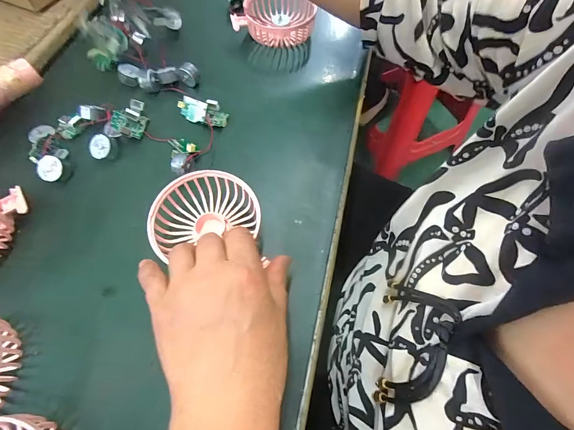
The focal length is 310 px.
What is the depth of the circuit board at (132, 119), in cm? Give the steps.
Opposite edges: (131, 99), (131, 138)
Actual size ≈ 4.2 cm
Size in pixels = 138 - 99 = 39 px
Depth = focal length * actual size / size in pixels = 310 * 4.2 / 39 = 33.4 cm
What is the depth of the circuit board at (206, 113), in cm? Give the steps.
Opposite edges: (177, 106), (229, 116)
Actual size ≈ 5.8 cm
Size in pixels = sqrt((229 - 177)^2 + (116 - 106)^2) = 53 px
Depth = focal length * actual size / size in pixels = 310 * 5.8 / 53 = 33.9 cm
